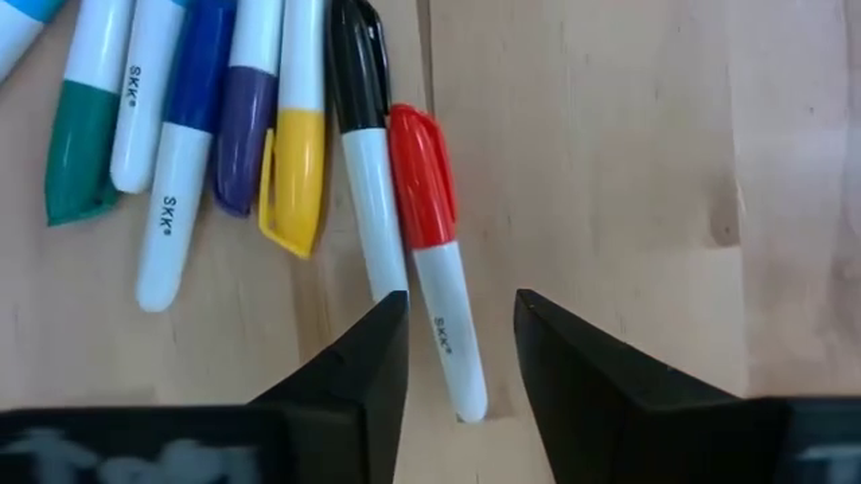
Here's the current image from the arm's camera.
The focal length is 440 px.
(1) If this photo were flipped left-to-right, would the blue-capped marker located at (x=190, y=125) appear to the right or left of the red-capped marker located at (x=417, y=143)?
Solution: right
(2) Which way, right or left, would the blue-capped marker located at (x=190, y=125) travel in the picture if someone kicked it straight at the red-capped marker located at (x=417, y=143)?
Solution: right
